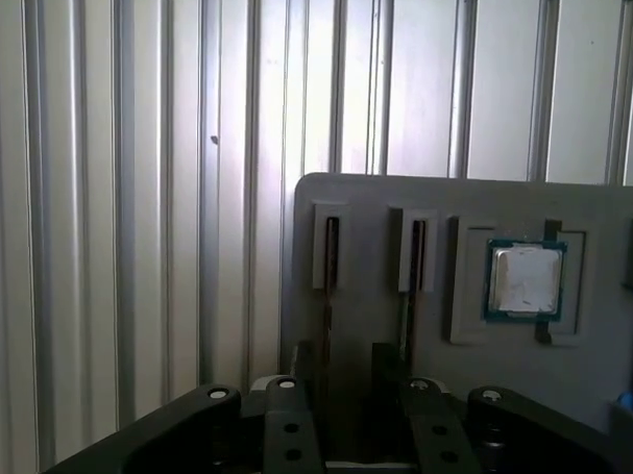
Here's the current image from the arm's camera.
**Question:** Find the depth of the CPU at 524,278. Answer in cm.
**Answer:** 18.4 cm

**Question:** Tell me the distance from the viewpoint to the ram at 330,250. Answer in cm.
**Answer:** 17.3 cm

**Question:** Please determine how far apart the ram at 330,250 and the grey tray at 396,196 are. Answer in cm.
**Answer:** 4.3 cm

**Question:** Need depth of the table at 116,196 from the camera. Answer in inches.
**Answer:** 7.6 in

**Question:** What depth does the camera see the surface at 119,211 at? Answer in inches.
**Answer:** 7.6 in

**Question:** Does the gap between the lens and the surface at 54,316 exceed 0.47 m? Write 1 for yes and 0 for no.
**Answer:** 0

